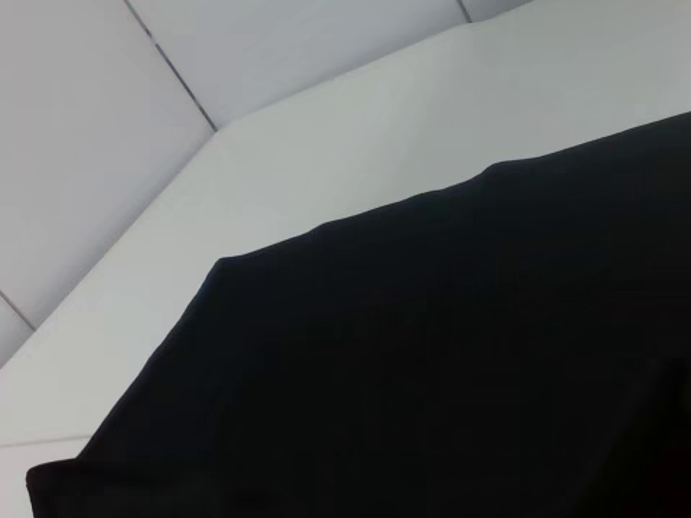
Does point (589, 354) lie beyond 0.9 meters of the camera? No.
